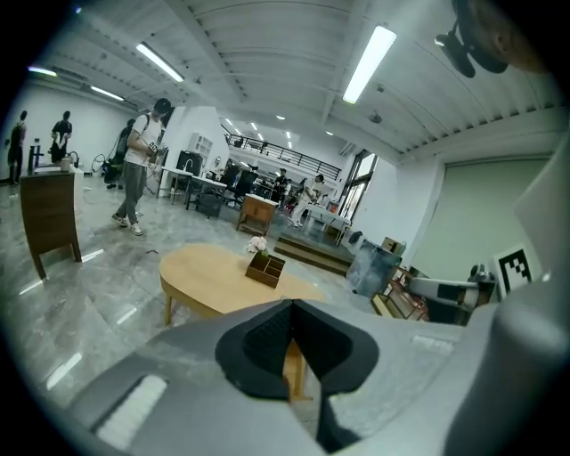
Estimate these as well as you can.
Query: Quick check: width of the small wooden organiser?
Result: 19.5 cm
Query: Give the depth of the small wooden organiser relative to the camera.
Result: 75.4 cm
Query: I want to know how far the wooden leg seen at (169,298) is from the small wooden organiser seen at (265,268).
Result: 59.2 cm
